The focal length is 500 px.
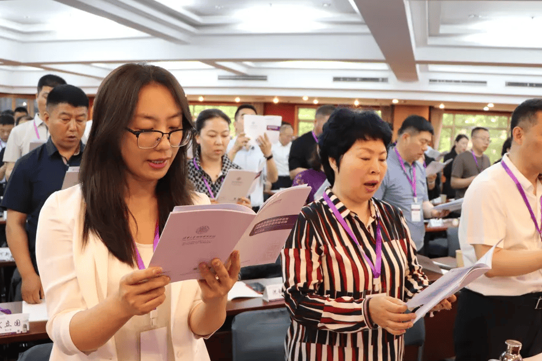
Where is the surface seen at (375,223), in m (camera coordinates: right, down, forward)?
(0.36, 0.15, 1.73)

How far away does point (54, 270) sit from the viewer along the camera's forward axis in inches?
46.4

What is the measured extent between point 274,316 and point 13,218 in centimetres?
136

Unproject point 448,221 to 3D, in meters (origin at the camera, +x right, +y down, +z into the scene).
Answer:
(1.99, 0.46, 5.56)

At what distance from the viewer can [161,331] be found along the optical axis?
1.25 m

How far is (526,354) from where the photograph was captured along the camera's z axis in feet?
7.09

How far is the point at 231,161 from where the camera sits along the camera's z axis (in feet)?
12.5

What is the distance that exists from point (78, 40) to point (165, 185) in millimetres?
9129

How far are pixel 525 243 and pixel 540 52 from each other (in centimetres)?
692

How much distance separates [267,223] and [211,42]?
780 centimetres

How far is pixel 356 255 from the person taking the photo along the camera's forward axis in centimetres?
162

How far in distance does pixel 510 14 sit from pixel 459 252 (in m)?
5.28

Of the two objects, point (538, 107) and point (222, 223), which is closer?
point (222, 223)

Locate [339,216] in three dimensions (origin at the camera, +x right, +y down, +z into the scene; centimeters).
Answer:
(23, 12, 167)

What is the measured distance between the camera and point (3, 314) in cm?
221

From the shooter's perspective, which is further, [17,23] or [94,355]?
[17,23]

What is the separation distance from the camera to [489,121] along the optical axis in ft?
53.1

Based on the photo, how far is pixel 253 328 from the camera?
2328 mm

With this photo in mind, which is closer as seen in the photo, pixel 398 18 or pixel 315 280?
pixel 315 280

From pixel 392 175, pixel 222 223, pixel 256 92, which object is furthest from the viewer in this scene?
pixel 256 92

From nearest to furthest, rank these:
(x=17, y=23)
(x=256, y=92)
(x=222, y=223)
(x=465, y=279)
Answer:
1. (x=222, y=223)
2. (x=465, y=279)
3. (x=17, y=23)
4. (x=256, y=92)

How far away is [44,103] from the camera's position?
3.84 m

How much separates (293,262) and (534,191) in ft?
4.13
